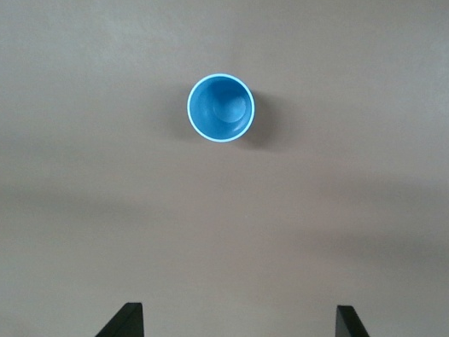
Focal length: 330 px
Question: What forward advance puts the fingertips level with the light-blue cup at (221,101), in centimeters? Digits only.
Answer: 34.0

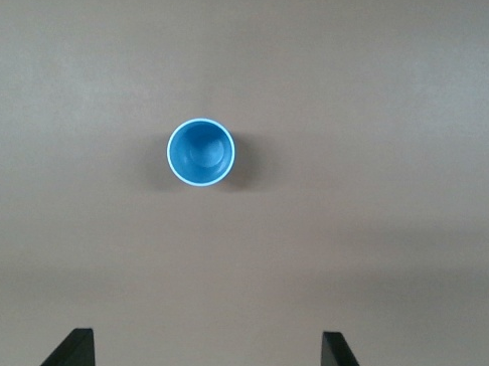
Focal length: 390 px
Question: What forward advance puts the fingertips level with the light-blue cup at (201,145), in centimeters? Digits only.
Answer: 40.4

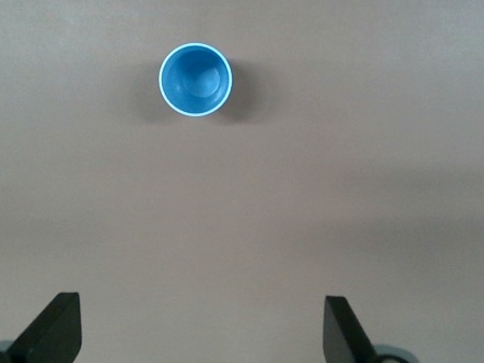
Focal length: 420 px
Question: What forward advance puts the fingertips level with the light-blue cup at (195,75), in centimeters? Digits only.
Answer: 40.3

